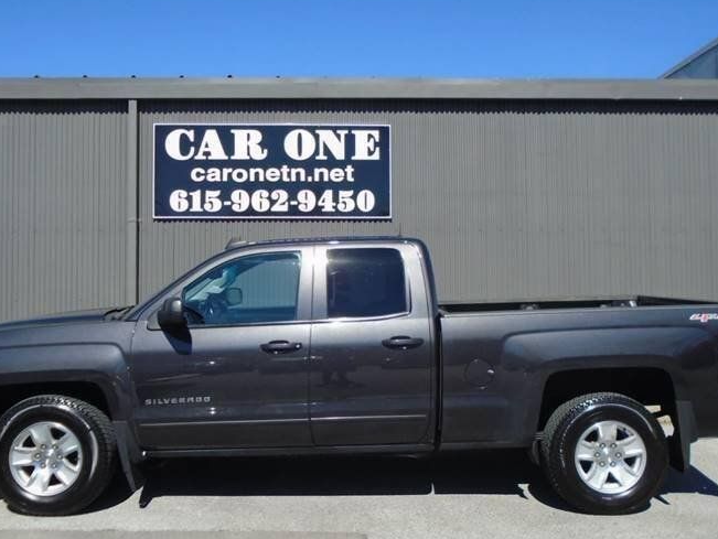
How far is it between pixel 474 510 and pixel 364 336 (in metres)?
1.56

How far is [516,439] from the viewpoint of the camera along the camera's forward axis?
558 cm

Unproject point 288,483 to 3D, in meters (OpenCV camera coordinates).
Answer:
(-0.60, 1.81, 6.33)

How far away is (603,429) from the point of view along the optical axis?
557 cm

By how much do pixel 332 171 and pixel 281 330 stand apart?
505 centimetres

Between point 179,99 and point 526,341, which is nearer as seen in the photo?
point 526,341

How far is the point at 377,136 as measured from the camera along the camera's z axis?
33.8ft

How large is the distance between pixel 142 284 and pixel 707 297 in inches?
305

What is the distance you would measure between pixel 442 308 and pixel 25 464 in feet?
11.5

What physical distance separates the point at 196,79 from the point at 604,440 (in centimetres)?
720

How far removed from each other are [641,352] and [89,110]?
786 centimetres

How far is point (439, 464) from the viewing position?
22.8ft

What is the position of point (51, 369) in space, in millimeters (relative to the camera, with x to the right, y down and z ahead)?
(-2230, 727, 5406)

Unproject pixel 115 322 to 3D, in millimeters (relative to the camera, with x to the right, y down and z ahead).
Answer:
(-1821, 395, 5586)

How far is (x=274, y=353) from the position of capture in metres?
5.43

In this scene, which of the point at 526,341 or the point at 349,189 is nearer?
the point at 526,341

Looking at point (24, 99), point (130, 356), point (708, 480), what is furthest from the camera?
point (24, 99)

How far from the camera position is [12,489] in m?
5.42

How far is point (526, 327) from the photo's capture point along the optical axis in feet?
18.2

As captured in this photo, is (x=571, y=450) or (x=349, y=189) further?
(x=349, y=189)

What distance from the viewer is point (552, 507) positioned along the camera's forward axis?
5.70 meters

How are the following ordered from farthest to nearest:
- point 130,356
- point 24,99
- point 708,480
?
point 24,99, point 708,480, point 130,356

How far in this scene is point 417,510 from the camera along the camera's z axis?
5616mm
